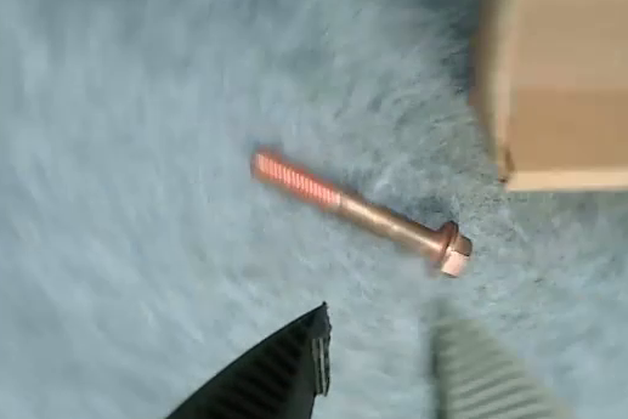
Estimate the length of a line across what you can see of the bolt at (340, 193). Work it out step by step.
True size ≈ 8.0 cm
Opposite edges: (257, 151), (469, 259)
Size in pixels = √((469 - 257)² + (259 - 151)²) = 238 px
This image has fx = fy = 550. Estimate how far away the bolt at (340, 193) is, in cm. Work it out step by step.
Depth = focal length · true size / size in pixels = 550 · 8.0 / 238 = 18.5 cm
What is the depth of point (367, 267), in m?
0.196
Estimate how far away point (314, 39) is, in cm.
15.6
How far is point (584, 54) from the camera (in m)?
0.150
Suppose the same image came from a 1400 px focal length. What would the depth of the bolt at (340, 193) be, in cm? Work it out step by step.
Depth = focal length · true size / size in pixels = 1400 · 8.0 / 238 = 47.1 cm
